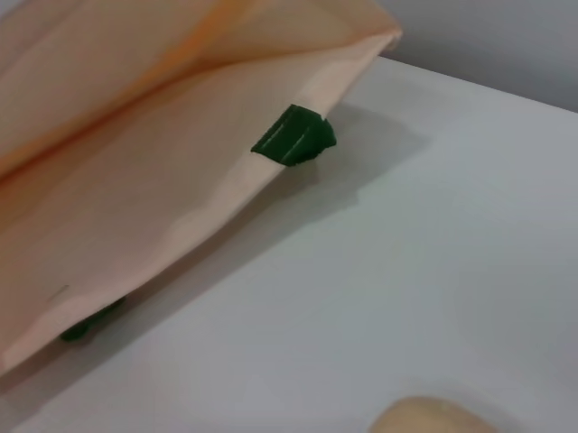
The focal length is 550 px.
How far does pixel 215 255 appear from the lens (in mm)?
320

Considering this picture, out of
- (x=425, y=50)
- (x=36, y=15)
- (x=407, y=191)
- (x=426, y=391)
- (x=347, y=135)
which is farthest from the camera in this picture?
(x=425, y=50)

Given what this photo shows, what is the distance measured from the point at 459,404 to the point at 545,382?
3.9 cm

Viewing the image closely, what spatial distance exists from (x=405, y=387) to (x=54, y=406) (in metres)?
0.171

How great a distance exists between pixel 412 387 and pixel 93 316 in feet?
0.567

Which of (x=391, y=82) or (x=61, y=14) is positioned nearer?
(x=61, y=14)

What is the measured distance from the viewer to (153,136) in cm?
40.0

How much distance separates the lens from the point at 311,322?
0.905 feet

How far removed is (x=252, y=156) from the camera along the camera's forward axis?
346mm

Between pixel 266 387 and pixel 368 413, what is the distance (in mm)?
48

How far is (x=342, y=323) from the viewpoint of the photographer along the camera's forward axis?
10.71 inches

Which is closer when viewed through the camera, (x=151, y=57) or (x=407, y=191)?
(x=407, y=191)

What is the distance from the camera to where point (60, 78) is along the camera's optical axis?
0.336 m

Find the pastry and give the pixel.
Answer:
(433, 418)

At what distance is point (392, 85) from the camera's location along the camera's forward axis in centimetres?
41.9

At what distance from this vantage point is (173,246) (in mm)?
320

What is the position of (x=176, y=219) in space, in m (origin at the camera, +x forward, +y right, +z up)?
(0.335, -0.073, -0.001)

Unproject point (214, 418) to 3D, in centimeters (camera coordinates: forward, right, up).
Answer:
(25.2, -3.7, -9.2)
